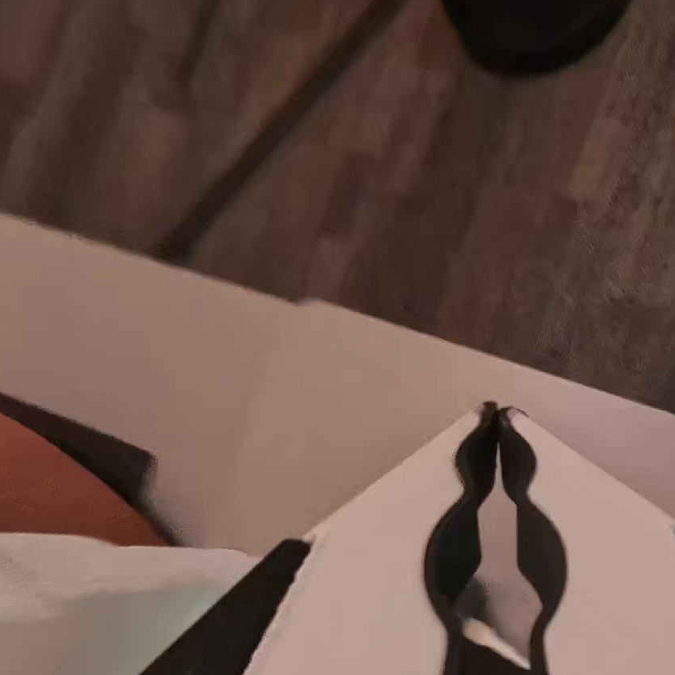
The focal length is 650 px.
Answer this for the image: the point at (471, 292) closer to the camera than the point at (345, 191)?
yep
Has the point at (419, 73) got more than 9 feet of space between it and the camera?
nope
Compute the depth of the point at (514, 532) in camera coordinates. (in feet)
The camera is separated from the point at (514, 532) by 1 foot.
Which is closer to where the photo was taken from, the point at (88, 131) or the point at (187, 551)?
Weighing the point at (88, 131) against the point at (187, 551) for camera distance, the nearer is the point at (187, 551).
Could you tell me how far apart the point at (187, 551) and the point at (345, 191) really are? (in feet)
The point at (187, 551) and the point at (345, 191) are 4 feet apart.
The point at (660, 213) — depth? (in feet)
Relative to the camera, the point at (660, 213) sits at a depth of 4 feet.
